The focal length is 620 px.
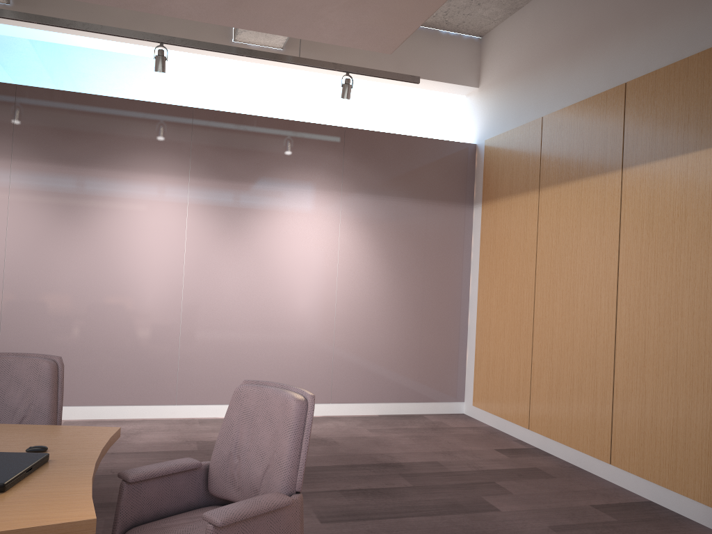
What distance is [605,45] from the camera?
4.98 metres

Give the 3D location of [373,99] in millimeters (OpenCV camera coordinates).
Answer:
(200, -1898, 6970)

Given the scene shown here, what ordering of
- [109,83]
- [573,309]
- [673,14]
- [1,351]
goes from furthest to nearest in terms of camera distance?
[109,83] → [1,351] → [573,309] → [673,14]

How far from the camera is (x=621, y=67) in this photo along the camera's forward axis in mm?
4795

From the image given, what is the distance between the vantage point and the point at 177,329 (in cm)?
599

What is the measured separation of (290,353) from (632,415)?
3.26 meters

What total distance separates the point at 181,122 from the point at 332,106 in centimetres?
168

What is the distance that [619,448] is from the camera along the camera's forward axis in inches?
180

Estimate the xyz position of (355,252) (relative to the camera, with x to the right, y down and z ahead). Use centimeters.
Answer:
(0, -15, 654)

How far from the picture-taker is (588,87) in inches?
203

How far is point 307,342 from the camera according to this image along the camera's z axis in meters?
6.38

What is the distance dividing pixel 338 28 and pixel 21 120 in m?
3.28

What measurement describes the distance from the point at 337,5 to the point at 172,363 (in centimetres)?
375

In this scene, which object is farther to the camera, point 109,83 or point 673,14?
point 109,83

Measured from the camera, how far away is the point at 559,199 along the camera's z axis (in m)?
5.44

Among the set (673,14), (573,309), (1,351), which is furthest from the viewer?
(1,351)

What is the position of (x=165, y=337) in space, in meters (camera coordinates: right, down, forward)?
(-1.84, 0.68, 5.96)

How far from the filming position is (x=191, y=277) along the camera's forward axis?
19.8 feet

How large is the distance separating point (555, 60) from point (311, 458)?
411 cm

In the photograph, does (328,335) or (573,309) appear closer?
(573,309)

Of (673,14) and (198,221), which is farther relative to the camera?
(198,221)

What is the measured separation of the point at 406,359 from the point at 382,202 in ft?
5.63

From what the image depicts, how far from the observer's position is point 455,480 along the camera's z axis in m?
4.48
